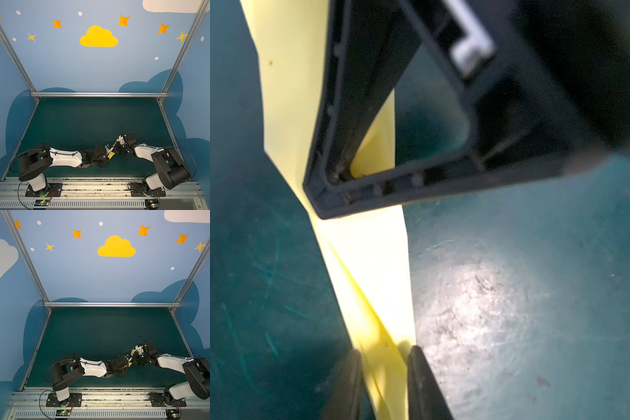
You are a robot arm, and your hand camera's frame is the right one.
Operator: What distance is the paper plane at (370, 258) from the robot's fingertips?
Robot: roughly 1.1 inches
